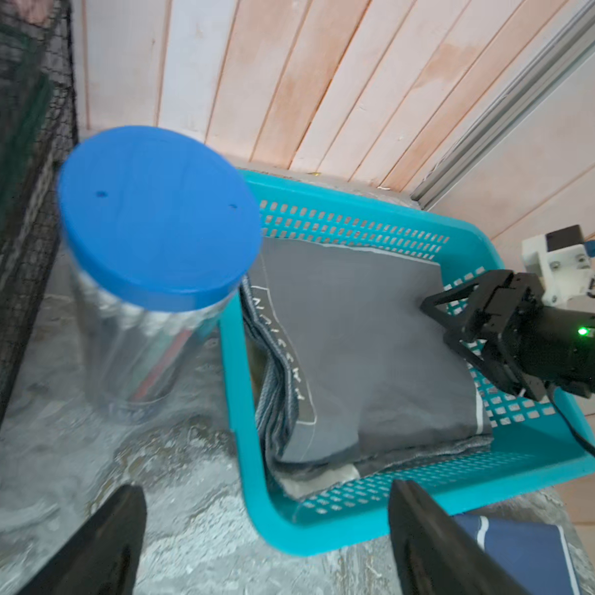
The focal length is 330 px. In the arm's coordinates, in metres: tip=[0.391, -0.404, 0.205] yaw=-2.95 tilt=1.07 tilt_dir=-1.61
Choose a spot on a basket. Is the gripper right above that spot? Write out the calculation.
Basket: at (534, 457)
Where the gripper would land: (168, 511)
Gap right in the image ≈ 0.308 m
Gap up in the image ≈ 0.039 m
Image right, in the arm's axes = (cos(yaw), sin(yaw)) = (cos(-2.95), sin(-2.95)) = (-0.982, -0.190)
Image up, in the arm's axes = (-sin(yaw), cos(yaw)) = (0.190, -0.982)
Move = gap right × image right + gap up × image up = 0.308 × (-0.982, -0.190) + 0.039 × (0.190, -0.982) = (-0.295, -0.097) m
Target = tip + move = (0.391, -0.404) + (-0.295, -0.097) = (0.096, -0.501) m
Length of the move = √((-0.295)² + (-0.097)²) = 0.311 m
Lined up (within 0.02 m)? 0.311 ≥ 0.02, so no
